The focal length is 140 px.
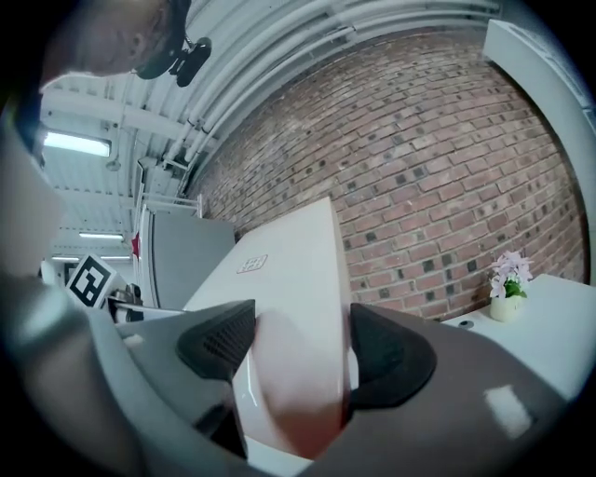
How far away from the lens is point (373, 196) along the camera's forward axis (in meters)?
0.525

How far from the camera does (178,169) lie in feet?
4.670

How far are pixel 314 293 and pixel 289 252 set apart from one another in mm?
48

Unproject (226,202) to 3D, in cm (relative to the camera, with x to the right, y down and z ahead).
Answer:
(-61.7, -28.2, 109.3)

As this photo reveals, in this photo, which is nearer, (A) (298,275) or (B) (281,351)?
(B) (281,351)

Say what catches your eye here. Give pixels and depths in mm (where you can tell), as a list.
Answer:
- white table [559, 325]
- brick wall [438, 158]
- small flowerpot [507, 288]
- pale folder [293, 247]: 134 mm

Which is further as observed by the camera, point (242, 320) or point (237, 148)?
point (237, 148)

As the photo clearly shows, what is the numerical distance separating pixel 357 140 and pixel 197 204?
1473 mm

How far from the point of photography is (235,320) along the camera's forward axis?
0.070 m

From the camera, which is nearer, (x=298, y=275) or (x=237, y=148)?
(x=298, y=275)

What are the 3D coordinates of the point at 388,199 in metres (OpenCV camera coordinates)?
(0.352, -0.143, 0.493)

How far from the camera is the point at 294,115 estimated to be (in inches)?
29.83

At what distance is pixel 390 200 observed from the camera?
0.490m

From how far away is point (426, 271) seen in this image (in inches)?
16.01

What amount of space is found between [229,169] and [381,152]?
3.873ft

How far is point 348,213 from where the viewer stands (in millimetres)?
577

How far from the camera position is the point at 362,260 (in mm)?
540

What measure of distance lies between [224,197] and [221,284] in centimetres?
119.3
